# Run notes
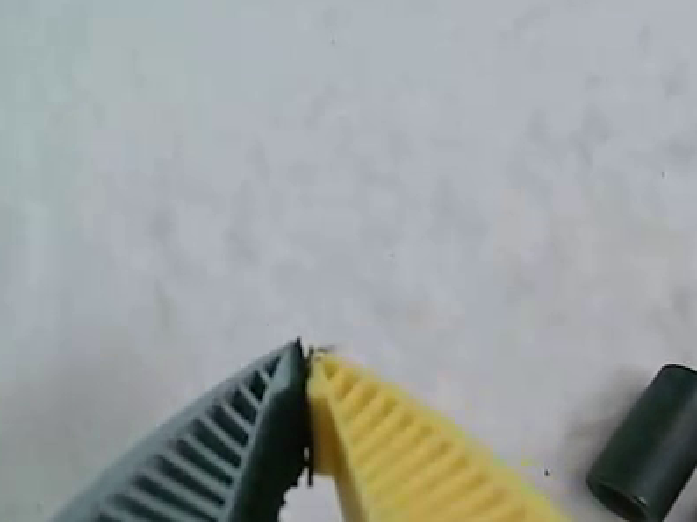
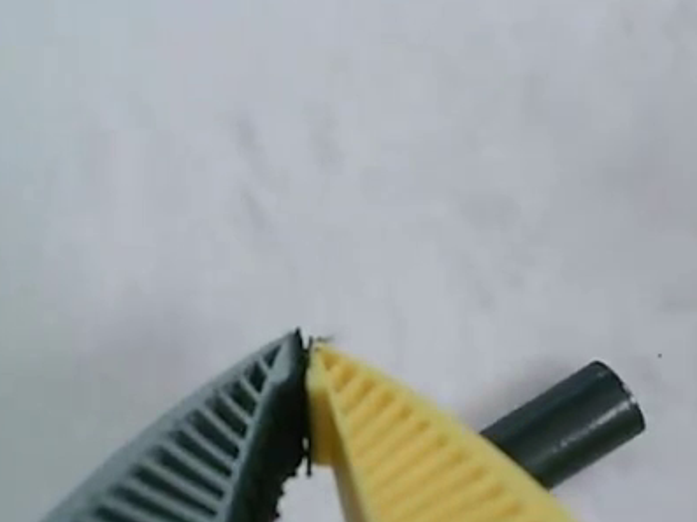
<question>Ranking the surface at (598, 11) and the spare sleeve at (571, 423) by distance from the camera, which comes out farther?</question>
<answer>The surface at (598, 11).</answer>
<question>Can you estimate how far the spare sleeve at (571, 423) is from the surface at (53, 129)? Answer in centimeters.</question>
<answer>Roughly 15.7 cm.</answer>
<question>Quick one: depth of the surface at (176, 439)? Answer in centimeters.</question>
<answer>Roughly 10.7 cm.</answer>
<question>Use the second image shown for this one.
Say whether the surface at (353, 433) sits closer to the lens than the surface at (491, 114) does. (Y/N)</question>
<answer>Y.</answer>
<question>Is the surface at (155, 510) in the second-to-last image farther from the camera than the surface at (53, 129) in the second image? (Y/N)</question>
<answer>N.</answer>
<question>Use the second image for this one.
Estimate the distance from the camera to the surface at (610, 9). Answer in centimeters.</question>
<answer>Roughly 20.2 cm.</answer>
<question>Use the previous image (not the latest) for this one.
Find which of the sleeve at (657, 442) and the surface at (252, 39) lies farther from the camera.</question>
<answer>The surface at (252, 39).</answer>
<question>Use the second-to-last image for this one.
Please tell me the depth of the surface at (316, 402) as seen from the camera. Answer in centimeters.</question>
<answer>Roughly 12.1 cm.</answer>
